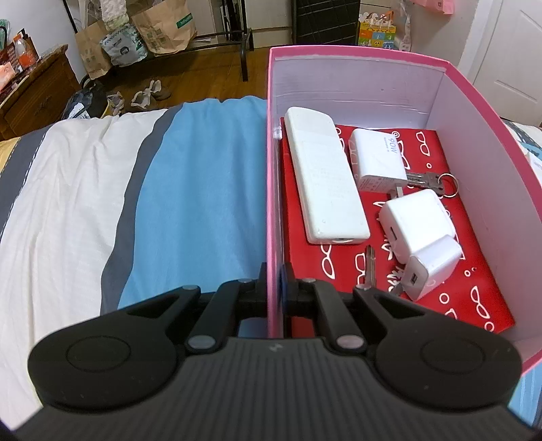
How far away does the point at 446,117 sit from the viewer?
0.232 m

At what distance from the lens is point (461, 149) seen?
217 millimetres

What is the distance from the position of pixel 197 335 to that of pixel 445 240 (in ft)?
0.663

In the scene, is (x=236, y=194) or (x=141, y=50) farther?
(x=141, y=50)

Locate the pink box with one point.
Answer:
(273, 189)

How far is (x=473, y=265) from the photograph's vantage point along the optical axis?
0.191 metres

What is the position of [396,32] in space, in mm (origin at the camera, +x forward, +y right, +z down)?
(1153, 811, -1205)

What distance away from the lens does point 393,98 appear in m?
0.249

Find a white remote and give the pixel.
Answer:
[325,183]

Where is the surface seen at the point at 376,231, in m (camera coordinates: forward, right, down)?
(0.215, 0.095, 0.010)

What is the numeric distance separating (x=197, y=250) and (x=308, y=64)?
216 mm

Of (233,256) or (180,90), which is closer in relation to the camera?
(233,256)

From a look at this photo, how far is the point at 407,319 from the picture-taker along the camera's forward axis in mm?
65

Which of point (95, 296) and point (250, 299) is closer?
point (250, 299)

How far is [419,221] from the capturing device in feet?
0.625

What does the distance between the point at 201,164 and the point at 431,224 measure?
0.819 feet

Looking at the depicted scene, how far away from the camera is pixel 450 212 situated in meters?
0.225

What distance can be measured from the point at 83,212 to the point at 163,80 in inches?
49.91

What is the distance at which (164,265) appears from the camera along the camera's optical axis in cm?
22.7

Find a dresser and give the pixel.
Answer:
(34,91)
